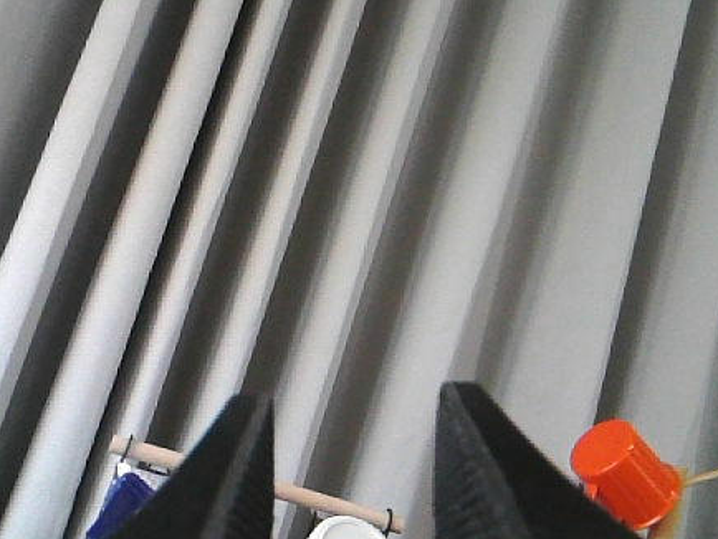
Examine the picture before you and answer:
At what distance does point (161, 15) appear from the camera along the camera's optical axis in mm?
821

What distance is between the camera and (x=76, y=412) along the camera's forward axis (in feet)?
2.442

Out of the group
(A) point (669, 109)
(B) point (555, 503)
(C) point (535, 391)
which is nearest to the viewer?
(B) point (555, 503)

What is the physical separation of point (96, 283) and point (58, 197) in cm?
8.7

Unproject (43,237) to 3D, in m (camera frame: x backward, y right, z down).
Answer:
(-0.750, -0.288, -0.030)

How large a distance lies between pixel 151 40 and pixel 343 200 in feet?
0.825

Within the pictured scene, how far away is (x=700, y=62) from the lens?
0.954 metres

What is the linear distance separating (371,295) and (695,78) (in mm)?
470

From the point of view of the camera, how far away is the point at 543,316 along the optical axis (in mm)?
890

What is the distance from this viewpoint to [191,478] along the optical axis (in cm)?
9.1

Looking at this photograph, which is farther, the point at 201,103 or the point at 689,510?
the point at 689,510

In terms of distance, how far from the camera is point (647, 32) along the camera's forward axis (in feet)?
2.970

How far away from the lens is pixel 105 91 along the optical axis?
30.31 inches

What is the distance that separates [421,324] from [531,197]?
203 millimetres

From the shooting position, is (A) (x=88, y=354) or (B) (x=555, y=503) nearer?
(B) (x=555, y=503)

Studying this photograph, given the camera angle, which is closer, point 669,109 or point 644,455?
point 644,455

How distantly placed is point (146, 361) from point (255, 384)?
11.5cm

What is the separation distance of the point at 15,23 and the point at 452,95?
443 mm

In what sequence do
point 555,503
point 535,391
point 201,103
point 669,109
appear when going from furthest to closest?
point 669,109 > point 535,391 > point 201,103 > point 555,503

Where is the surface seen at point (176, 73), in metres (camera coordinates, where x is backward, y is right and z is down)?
(-0.801, -0.181, -0.194)

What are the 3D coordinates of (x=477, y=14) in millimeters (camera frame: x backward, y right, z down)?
(-889, 131, -283)

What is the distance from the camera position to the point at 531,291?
0.897 metres

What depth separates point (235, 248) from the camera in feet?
2.666
